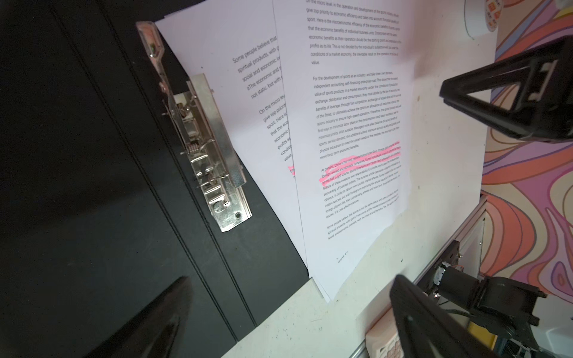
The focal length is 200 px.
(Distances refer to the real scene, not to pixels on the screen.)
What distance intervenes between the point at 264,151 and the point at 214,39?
0.270 ft

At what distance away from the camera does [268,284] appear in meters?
0.20

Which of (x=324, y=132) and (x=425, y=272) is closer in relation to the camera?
(x=324, y=132)

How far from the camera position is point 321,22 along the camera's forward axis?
0.598 ft

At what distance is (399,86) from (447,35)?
14.2 centimetres

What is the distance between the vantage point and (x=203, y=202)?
0.15m

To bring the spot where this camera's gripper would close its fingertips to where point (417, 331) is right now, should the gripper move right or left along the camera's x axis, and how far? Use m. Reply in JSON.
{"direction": "right", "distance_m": 0.052}

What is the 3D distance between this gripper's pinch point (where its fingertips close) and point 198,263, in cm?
9.5

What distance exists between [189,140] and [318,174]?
0.13 metres

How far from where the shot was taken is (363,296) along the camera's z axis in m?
0.30

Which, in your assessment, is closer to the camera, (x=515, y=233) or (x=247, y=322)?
(x=247, y=322)

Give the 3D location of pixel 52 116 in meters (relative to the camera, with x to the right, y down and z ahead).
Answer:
(-0.123, -0.029, 0.104)

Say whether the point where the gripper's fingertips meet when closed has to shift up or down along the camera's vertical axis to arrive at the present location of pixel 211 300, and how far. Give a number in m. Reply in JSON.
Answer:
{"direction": "down", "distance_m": 0.047}

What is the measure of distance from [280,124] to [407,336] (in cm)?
15.2

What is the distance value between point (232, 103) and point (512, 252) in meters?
0.85

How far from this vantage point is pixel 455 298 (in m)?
0.39

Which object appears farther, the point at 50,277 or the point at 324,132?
the point at 324,132

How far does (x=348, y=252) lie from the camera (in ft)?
0.86

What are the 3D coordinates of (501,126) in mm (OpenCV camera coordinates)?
(198, -43, 184)

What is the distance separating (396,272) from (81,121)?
16.77 inches

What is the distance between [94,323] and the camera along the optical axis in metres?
0.13

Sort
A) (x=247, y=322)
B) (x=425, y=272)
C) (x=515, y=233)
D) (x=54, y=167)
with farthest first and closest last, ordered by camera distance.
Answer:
(x=515, y=233) > (x=425, y=272) > (x=247, y=322) > (x=54, y=167)

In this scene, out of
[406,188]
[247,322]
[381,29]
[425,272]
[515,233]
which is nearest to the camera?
[247,322]

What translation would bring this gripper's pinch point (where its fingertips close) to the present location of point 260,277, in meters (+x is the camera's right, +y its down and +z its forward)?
(-0.025, 0.040, 0.098)

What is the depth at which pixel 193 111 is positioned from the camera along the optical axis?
0.435 feet

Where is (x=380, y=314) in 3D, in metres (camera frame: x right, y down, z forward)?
(0.157, 0.220, 0.340)

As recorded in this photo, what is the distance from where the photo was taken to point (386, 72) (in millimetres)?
242
